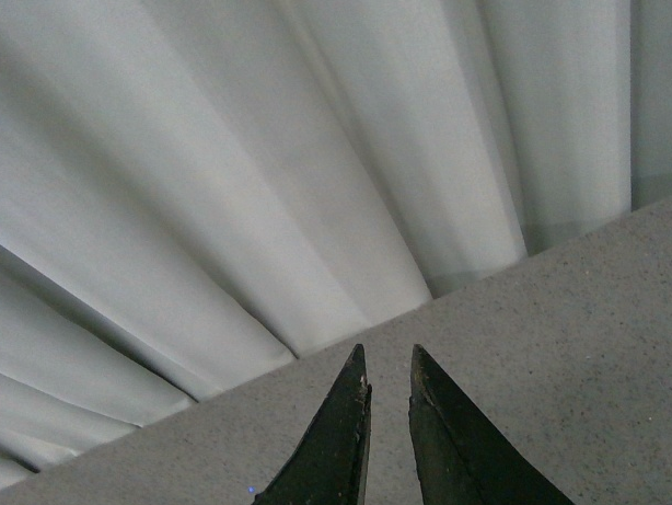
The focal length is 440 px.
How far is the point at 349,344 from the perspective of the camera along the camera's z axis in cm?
47.1

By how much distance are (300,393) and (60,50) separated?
360 millimetres

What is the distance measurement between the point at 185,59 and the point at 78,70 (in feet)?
0.251

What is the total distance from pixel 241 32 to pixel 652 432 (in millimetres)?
386

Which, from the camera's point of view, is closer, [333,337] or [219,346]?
[219,346]

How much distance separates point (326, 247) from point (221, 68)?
16.8 cm

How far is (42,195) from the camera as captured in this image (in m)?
0.304

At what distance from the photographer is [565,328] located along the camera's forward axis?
0.379 meters

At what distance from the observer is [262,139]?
0.309 metres

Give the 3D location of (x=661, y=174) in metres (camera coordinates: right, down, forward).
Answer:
(0.348, -0.083, 0.463)

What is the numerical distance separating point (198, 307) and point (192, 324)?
0.023m

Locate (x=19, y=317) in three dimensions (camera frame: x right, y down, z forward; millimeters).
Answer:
(-281, 57, 381)

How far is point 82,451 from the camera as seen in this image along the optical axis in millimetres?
553

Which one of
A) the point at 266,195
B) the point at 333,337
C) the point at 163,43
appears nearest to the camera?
the point at 163,43

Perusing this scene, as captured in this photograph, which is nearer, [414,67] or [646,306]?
[414,67]

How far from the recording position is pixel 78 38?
0.877 ft

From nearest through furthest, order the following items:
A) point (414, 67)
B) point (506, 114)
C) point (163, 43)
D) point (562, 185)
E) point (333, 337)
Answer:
point (163, 43), point (414, 67), point (506, 114), point (562, 185), point (333, 337)

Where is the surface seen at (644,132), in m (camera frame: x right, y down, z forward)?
(0.310, -0.121, 0.437)

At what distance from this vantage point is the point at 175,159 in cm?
33.0

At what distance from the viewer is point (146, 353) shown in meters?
0.473

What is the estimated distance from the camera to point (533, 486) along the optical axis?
0.060 m

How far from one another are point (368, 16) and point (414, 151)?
0.382ft

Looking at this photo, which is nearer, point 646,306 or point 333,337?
point 646,306
